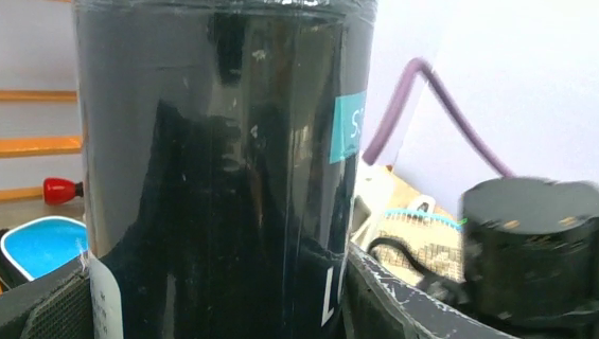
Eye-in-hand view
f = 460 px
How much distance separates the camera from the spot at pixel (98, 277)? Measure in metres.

0.097

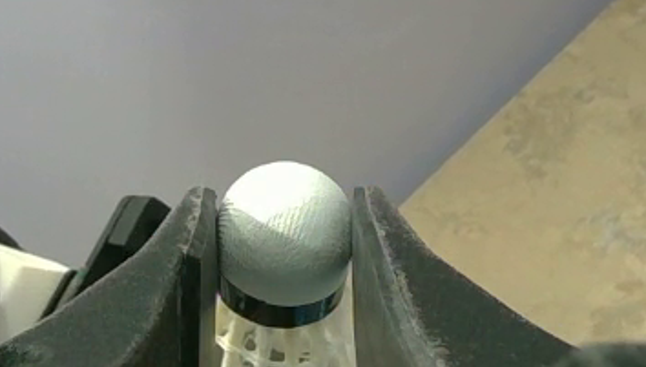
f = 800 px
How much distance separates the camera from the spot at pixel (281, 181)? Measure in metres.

0.142

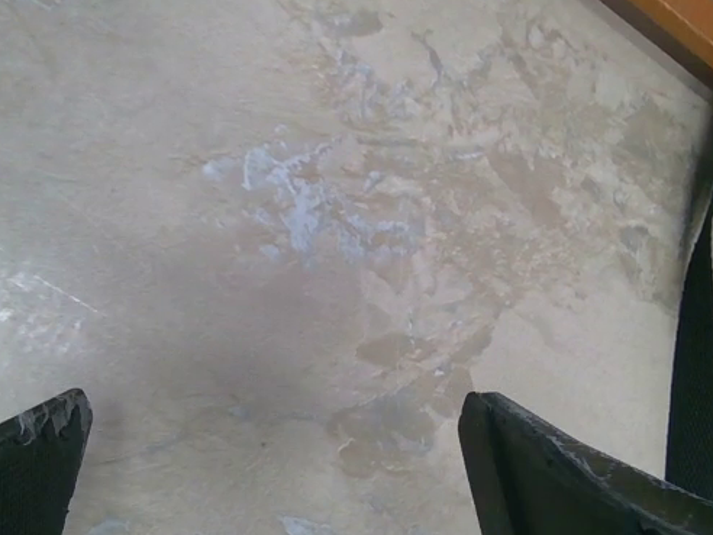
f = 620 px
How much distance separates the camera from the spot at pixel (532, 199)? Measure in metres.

0.249

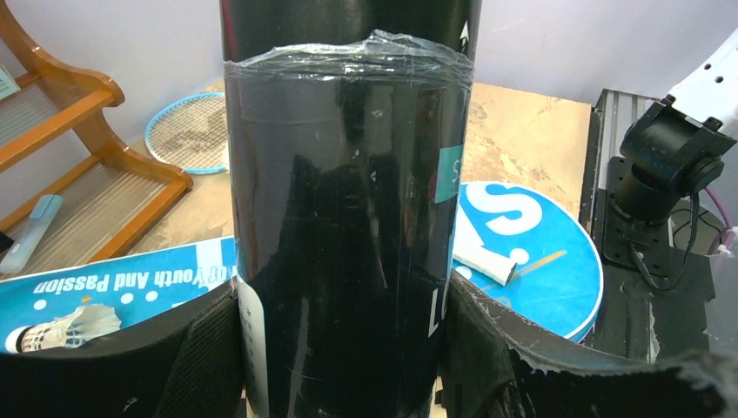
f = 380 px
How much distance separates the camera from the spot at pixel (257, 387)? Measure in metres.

0.106

